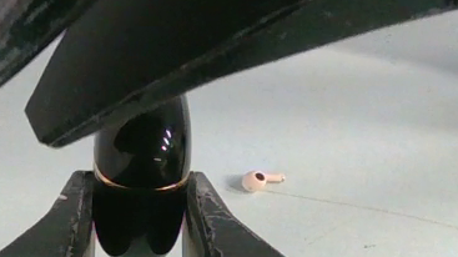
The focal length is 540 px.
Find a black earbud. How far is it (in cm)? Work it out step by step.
Position in the image: (142, 146)
Edges: (96, 177), (186, 181)
Apparent size = √((186 − 96)² + (181 − 177)²) = 90 px
Physical size ≈ 2.1 cm
Distance from the camera = focal length × physical size / apparent size = 540 × 2.1 / 90 = 12.6 cm
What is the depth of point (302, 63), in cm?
47.0
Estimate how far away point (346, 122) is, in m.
0.426
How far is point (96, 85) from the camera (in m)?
0.091
